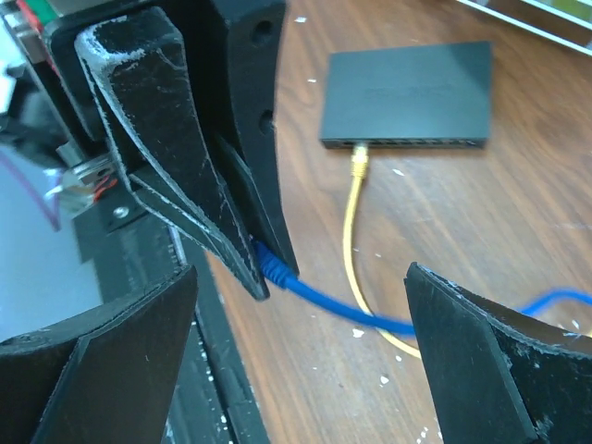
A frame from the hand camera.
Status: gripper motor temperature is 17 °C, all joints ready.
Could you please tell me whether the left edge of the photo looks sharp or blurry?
It looks blurry.
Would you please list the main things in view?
In view are black gripper fingers, a blue cable, a yellow cable, a dark flat box and a brown wooden surface.
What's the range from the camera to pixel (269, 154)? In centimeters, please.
That's 13.7 centimetres.
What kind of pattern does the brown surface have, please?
A wood-grain pattern.
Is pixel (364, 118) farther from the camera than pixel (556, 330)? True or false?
true
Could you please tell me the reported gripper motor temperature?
The reported gripper motor temperature is 17 °C.
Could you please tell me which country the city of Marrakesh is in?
Marrakesh is in Morocco.
